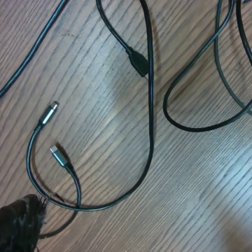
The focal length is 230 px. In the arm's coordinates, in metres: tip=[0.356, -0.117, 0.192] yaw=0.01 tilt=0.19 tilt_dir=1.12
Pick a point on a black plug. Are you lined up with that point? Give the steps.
Black plug: at (138, 63)
Spot straight below the gripper: (146, 112)
Offset right in the image ~ -0.008 m
Offset up in the image ~ 0.059 m
Image right, in the arm's axes = (cos(yaw), sin(yaw)) = (cos(0.01), sin(0.01)) = (1.000, 0.010)
Image up, in the arm's axes = (-sin(yaw), cos(yaw)) = (-0.010, 1.000)
Move = offset right * image right + offset up * image up = -0.008 * (1.000, 0.010) + 0.059 * (-0.010, 1.000) = (-0.009, 0.059) m
Goal = tip + move = (0.356, -0.117) + (-0.009, 0.059) = (0.347, -0.058) m
Distance to move = sqrt((-0.009)**2 + 0.059**2) = 0.060 m
Lined up (within 0.02 m)? 0.060 >= 0.02, so no
